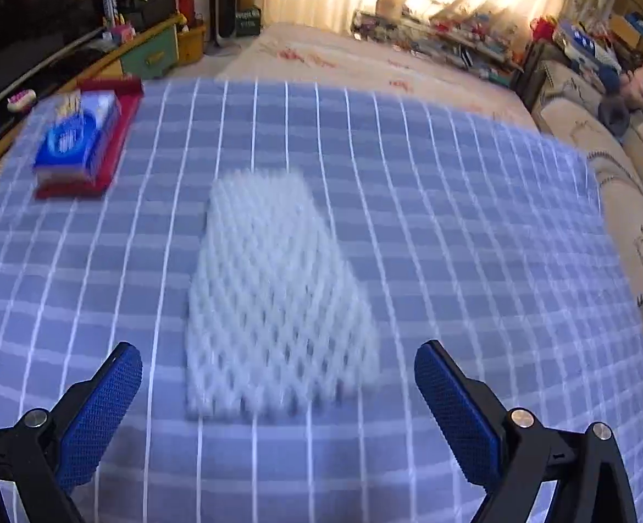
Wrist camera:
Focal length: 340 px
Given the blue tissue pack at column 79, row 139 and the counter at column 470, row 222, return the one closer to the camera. The blue tissue pack
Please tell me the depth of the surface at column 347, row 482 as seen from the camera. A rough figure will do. Roughly 13 cm
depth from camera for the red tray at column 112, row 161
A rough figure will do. Roughly 19 cm
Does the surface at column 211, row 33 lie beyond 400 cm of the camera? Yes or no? No
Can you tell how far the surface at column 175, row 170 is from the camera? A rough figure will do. Roughly 21 cm
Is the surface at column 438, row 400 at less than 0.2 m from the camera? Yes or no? Yes
